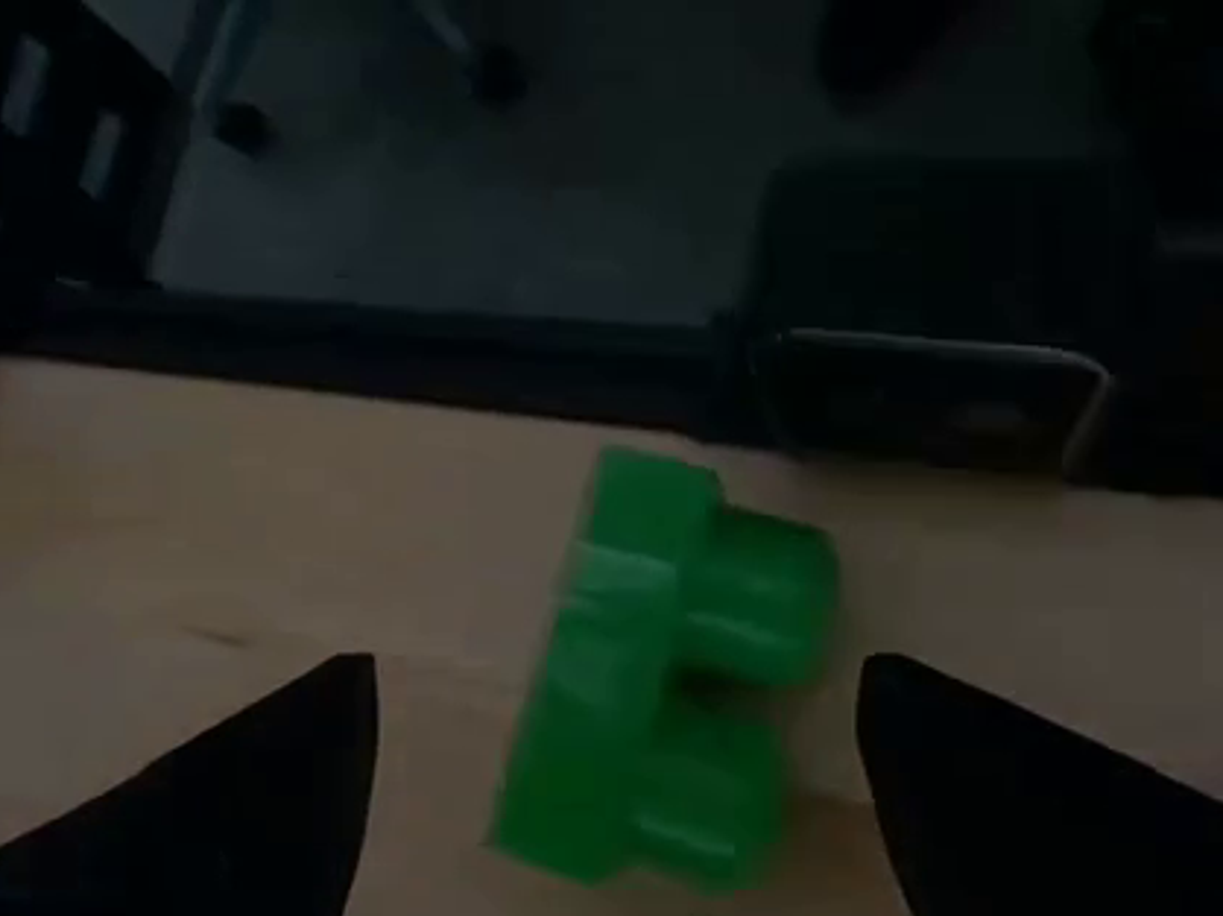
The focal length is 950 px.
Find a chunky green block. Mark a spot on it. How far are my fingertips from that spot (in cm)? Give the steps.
Where the fingertips would meet: at (641, 701), depth ≈ 11.0 cm
Chunky green block: at (648, 774), depth ≈ 14.0 cm
Ahead = object depth − fingertip depth = 14.0 − 11.0 = 3.0 cm
Right of the fingertips ≈ 0.4 cm
Down from the fingertips ≈ 1.6 cm
Total distance = √(ahead² + right² + down²) = √(3.0² + 0.4² + 1.6²) = 3.4 cm
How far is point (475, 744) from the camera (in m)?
0.18
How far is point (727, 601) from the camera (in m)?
0.14
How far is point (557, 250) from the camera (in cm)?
107.2
